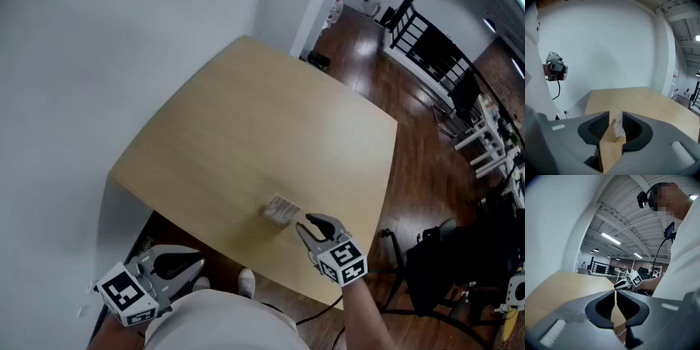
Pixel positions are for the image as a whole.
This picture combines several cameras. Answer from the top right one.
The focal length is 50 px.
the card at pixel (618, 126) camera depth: 19.6 centimeters.
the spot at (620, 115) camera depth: 20.9 centimeters.
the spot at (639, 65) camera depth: 76.0 centimeters.
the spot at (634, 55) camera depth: 68.7 centimeters.
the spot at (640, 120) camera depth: 6.7 centimeters.
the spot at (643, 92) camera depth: 67.8 centimeters.
